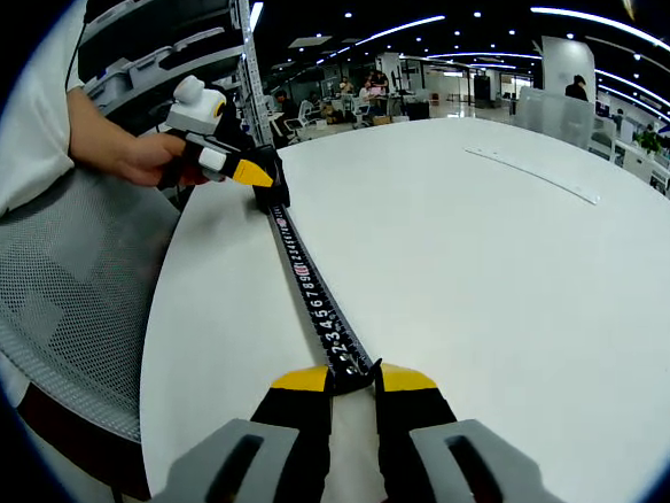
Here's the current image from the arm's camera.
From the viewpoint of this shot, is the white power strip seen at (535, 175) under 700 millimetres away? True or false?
True.
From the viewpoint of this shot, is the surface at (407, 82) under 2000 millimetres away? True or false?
False.
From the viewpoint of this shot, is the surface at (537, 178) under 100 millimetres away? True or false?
False.
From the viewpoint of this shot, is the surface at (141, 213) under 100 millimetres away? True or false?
False.
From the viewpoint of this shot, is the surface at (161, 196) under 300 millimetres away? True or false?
False.
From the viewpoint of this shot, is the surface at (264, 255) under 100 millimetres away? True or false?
False.
